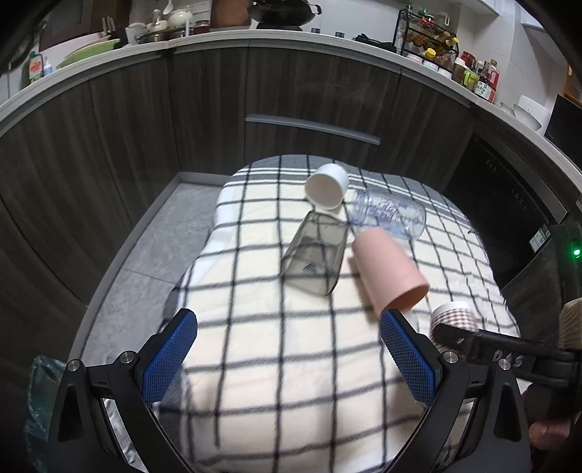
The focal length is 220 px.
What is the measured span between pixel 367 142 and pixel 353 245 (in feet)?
2.53

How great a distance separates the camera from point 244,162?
104.5 centimetres

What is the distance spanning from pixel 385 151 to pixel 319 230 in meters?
0.83

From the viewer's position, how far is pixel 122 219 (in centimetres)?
72.6

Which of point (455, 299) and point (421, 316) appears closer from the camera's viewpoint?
point (421, 316)

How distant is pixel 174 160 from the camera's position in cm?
102.7

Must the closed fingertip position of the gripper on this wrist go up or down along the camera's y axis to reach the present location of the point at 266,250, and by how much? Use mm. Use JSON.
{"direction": "up", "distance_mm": 30}

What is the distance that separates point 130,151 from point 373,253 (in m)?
0.92

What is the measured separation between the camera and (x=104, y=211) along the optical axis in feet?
1.98

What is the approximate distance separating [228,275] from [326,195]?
20.7cm

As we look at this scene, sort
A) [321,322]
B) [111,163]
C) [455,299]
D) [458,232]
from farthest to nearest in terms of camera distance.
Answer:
1. [111,163]
2. [458,232]
3. [455,299]
4. [321,322]

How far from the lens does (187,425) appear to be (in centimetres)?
15.5

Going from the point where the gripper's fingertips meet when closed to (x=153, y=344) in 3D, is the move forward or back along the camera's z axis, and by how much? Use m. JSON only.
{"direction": "back", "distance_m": 0.059}

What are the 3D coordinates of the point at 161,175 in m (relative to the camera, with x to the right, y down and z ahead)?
(-0.631, -0.358, 0.943)

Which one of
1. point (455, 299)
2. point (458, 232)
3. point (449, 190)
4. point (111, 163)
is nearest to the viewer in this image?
point (455, 299)

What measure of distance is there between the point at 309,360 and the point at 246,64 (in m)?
0.98

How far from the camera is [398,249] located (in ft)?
0.85

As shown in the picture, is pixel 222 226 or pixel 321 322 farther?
pixel 222 226

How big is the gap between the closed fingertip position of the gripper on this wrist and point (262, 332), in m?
0.13

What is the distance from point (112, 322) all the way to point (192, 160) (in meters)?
0.88

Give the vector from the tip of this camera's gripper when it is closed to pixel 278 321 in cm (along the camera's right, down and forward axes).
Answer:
(-1.0, 5.0, 11.8)

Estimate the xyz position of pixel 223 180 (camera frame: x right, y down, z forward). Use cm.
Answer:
(-35.3, -36.5, 114.1)

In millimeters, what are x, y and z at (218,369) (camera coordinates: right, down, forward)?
(-74, 129, 202)

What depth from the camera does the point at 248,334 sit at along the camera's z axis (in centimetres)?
23.4

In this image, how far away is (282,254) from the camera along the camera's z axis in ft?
1.02

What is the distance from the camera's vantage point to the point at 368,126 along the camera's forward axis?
2.658 feet

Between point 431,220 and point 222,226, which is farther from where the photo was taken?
point 431,220
